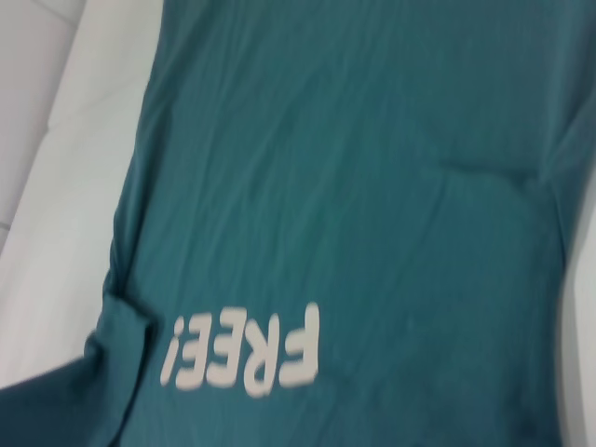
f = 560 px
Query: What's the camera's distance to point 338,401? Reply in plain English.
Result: The distance between the lens and point 338,401 is 0.313 m.
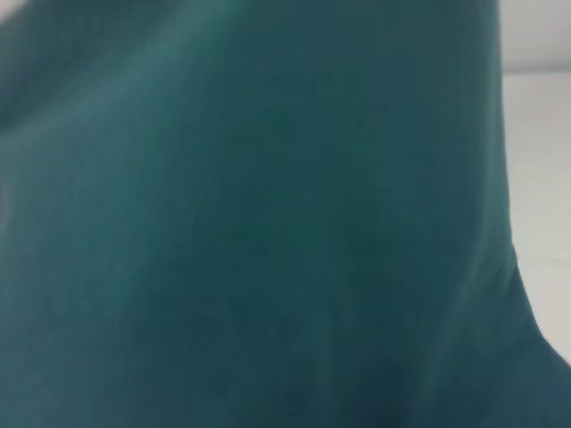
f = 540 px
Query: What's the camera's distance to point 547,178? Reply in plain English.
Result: The distance between the lens and point 547,178 is 0.546 m.
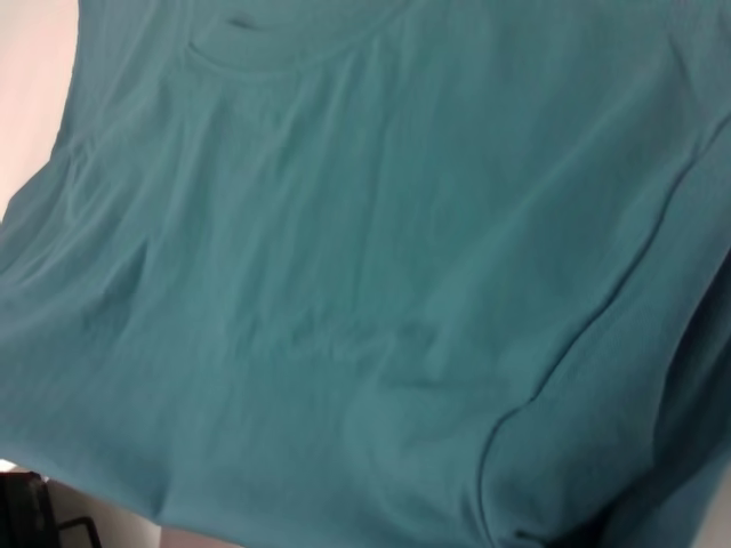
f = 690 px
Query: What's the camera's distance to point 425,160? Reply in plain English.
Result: The distance between the lens and point 425,160 is 0.305 m.
